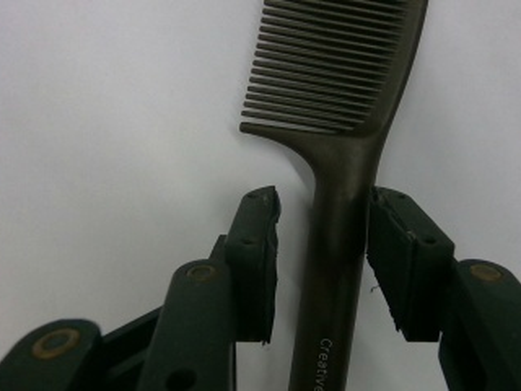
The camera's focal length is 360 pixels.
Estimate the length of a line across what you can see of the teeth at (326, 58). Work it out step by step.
Real size ≈ 4.0 cm
Endpoints: (255, 45), (388, 70)
Size in pixels = √((388 − 255)² + (70 − 45)²) = 135 px
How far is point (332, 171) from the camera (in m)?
0.094
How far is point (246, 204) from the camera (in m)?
0.087
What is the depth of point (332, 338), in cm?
9.4
